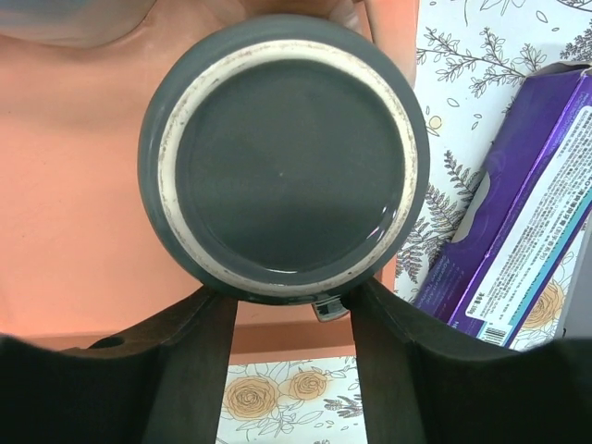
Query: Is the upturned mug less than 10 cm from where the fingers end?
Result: yes
